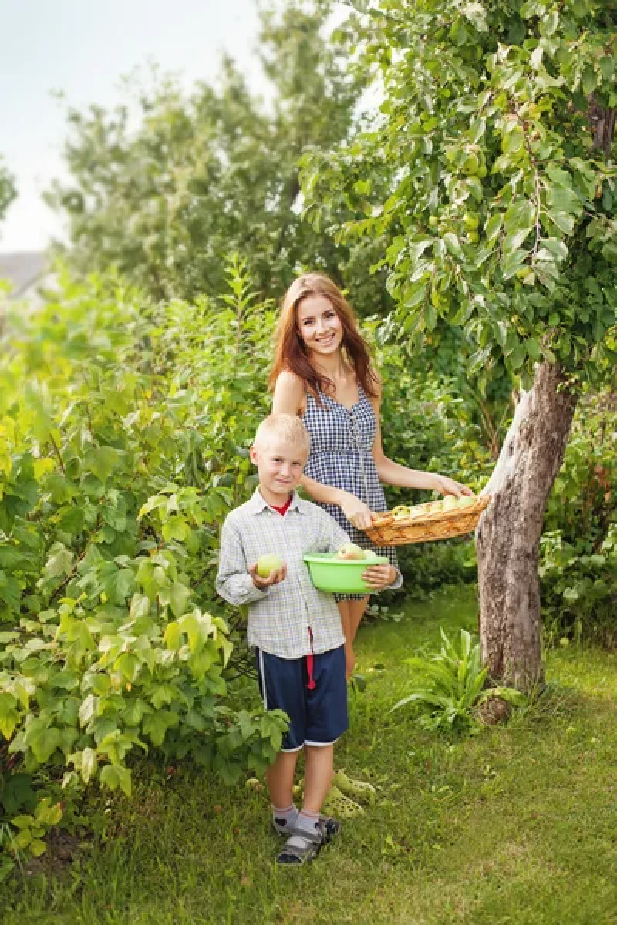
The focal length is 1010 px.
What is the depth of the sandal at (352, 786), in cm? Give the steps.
Opposite edges: (333, 778), (376, 798)
Physical size ≈ 15.2 cm
Size in pixels = √((376 − 333)² + (798 − 778)²) = 47 px
Distance = focal length × physical size / size in pixels = 1010 × 15.2 / 47 = 326.6 cm
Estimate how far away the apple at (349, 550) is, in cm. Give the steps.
Opposite edges: (337, 554), (364, 554)
Physical size ≈ 7.4 cm
Size in pixels = 364 − 337 = 27 px
Distance = focal length × physical size / size in pixels = 1010 × 7.4 / 27 = 276.8 cm
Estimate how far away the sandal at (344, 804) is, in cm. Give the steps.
Opposite edges: (329, 789), (362, 814)
Physical size ≈ 12.7 cm
Size in pixels = √((362 − 329)² + (814 − 789)²) = 41 px
Distance = focal length × physical size / size in pixels = 1010 × 12.7 / 41 = 312.9 cm
